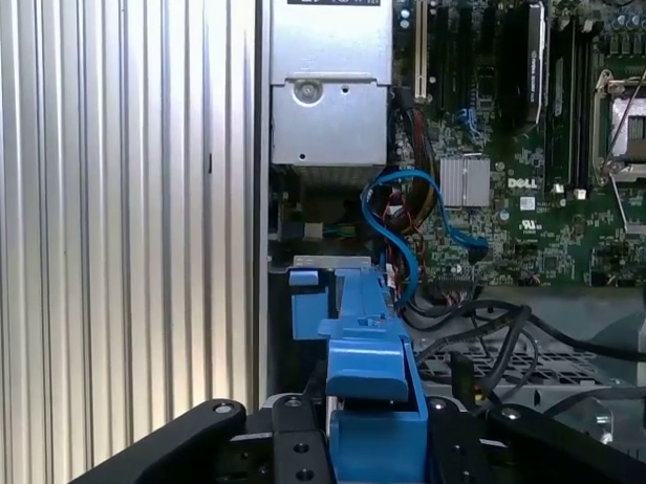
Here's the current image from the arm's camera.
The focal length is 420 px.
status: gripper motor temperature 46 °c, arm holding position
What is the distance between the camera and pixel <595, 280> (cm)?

37.1 centimetres

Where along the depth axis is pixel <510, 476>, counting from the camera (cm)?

10.4 centimetres

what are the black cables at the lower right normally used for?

carrying power or data

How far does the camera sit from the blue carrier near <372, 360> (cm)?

10.8 centimetres

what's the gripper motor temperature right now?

46 °c

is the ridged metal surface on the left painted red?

no, it's a bare silvery colour.

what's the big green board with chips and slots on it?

a computer motherboard

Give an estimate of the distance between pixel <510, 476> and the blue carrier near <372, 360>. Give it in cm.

4.5 centimetres

